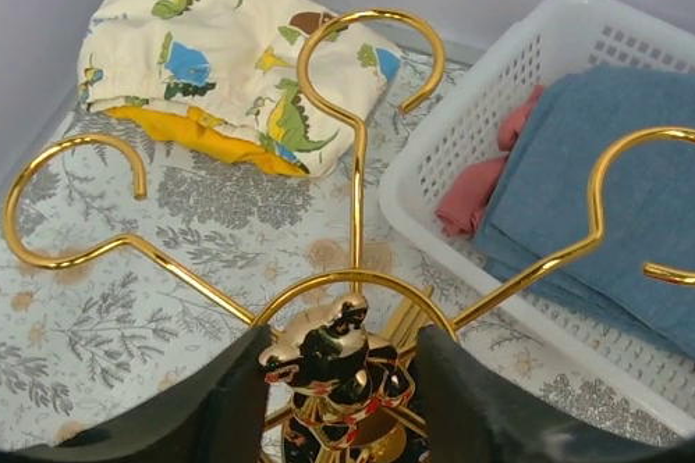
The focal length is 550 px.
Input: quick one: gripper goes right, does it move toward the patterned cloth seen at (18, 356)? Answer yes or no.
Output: No.
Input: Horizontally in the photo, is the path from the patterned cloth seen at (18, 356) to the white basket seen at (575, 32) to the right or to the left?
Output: Right.
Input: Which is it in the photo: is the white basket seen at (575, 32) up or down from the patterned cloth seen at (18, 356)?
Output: Up.
